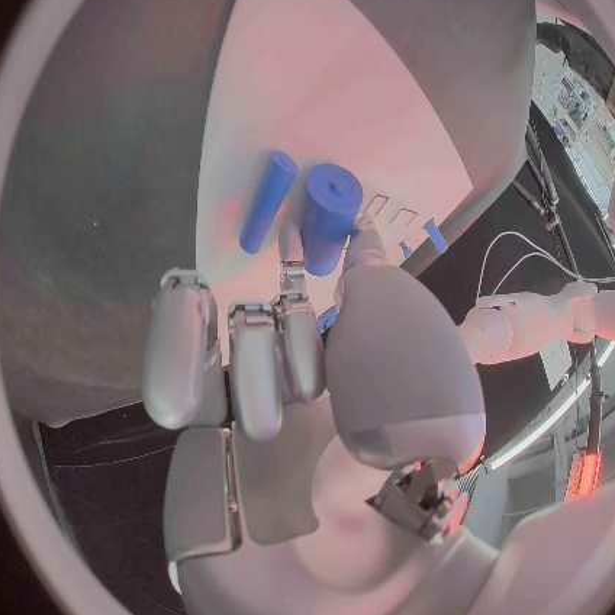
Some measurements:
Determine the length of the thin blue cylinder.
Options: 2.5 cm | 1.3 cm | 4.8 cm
4.8 cm
